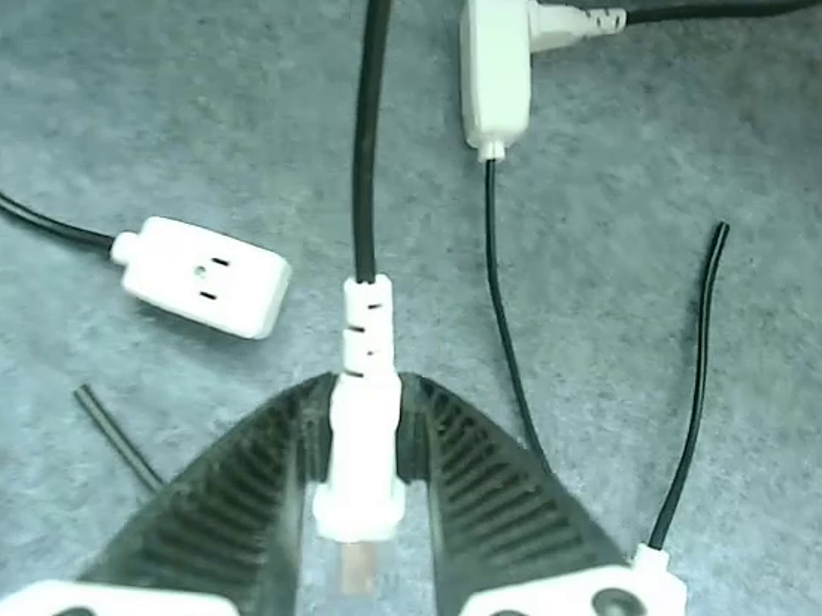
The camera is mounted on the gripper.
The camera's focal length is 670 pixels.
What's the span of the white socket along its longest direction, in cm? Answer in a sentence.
At full length, the white socket measures close to 6.0 cm.
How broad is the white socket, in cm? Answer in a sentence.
The width across the white socket works out to 3.0 cm.
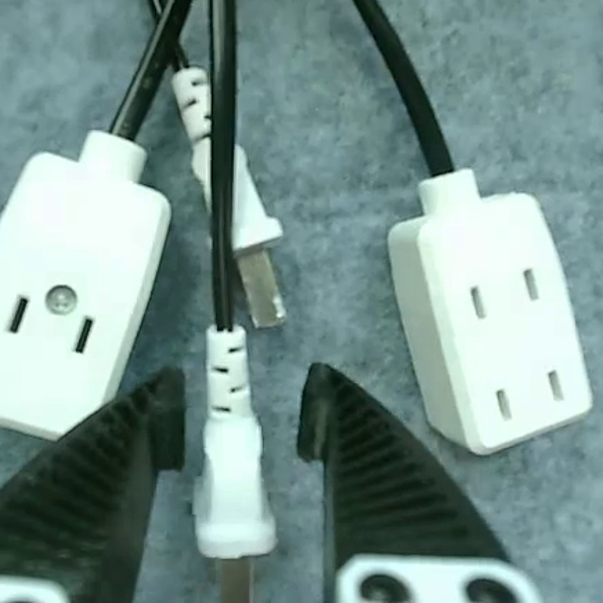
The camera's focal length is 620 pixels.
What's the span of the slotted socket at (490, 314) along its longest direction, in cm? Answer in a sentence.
At full length, the slotted socket at (490, 314) measures close to 5.8 cm.
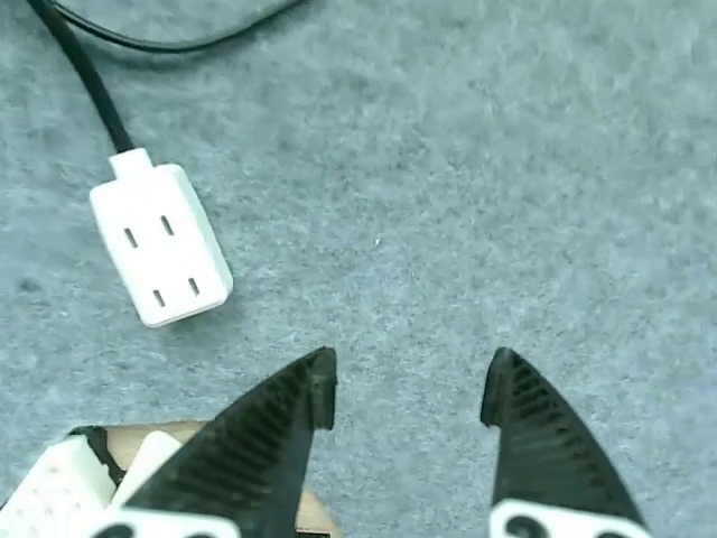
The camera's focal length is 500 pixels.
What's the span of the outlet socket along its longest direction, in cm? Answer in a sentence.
At full length, the outlet socket measures close to 5.7 cm.
